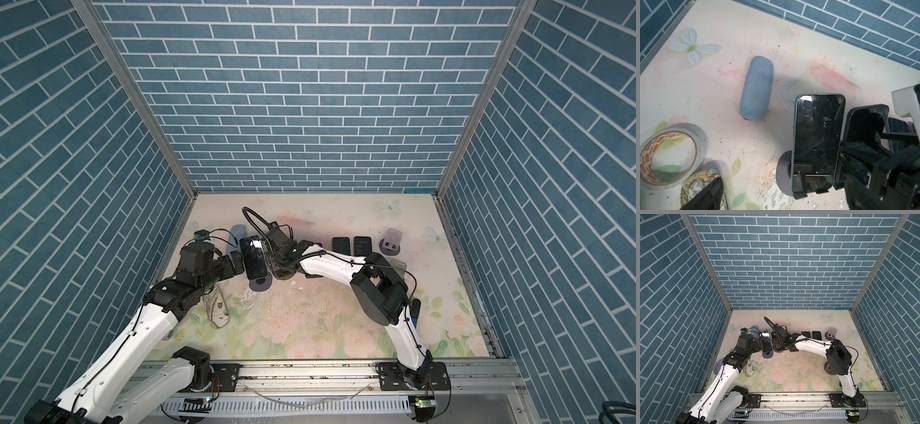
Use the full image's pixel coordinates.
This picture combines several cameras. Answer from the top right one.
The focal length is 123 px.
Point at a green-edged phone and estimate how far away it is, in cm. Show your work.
Pixel: (817, 138)
Edges: (811, 192), (821, 93)
Span in pixels = √((821 − 811)² + (192 − 93)²) = 100 px
Actual span ≈ 14.3 cm
Depth = focal length × actual span ÷ span in pixels = 123 × 14.3 ÷ 100 = 17.6 cm
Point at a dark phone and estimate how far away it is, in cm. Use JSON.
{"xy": [867, 123], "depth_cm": 19.3}
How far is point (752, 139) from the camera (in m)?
0.27
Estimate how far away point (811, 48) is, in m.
0.42
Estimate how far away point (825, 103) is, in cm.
16.2
